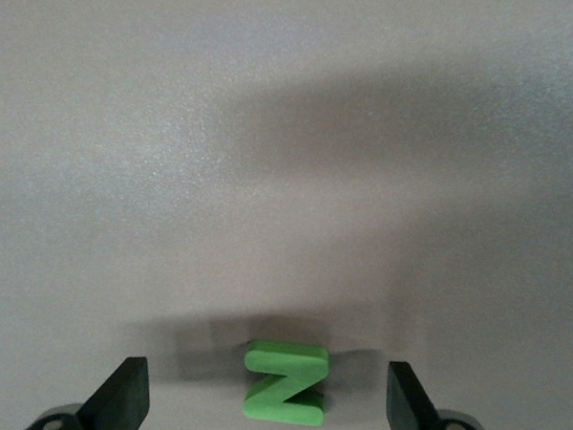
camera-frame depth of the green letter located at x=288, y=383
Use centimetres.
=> Roughly 15 centimetres.
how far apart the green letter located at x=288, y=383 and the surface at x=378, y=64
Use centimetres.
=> Roughly 12 centimetres.
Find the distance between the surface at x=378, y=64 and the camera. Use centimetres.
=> Roughly 13 centimetres.
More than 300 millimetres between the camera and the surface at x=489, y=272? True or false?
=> False.
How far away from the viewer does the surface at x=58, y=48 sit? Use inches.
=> Roughly 6 inches.
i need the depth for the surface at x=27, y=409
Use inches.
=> Roughly 7 inches.
